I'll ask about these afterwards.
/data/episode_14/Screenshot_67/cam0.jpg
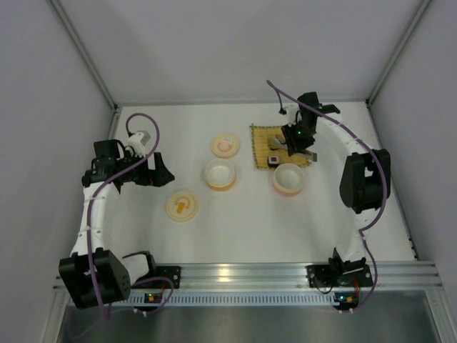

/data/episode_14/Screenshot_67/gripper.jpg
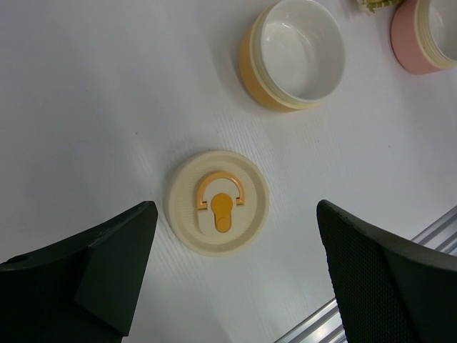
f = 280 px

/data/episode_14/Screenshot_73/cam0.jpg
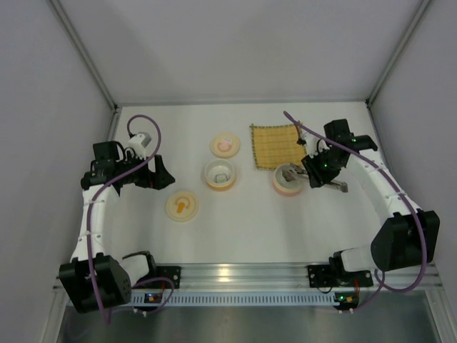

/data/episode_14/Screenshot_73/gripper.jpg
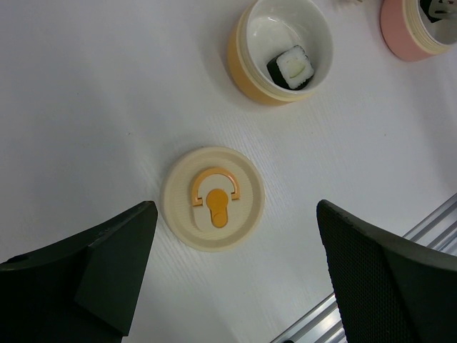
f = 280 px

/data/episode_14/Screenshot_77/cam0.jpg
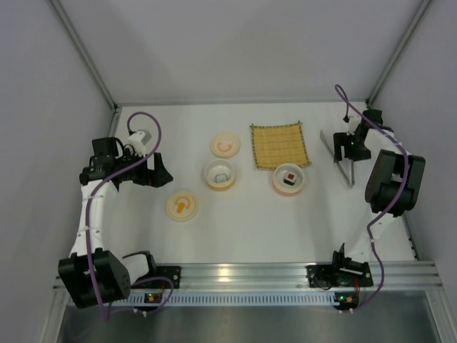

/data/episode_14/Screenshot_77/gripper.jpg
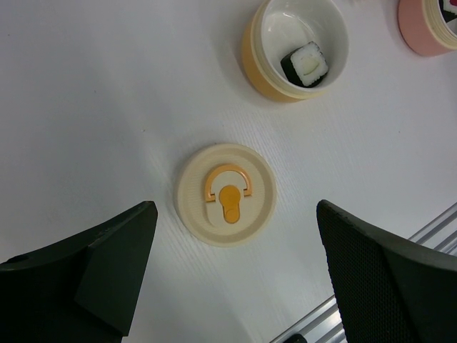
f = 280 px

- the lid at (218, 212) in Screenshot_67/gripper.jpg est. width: 5 in.
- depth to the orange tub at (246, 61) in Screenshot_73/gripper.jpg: 11 in.
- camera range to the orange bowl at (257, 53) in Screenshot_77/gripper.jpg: 11 in.
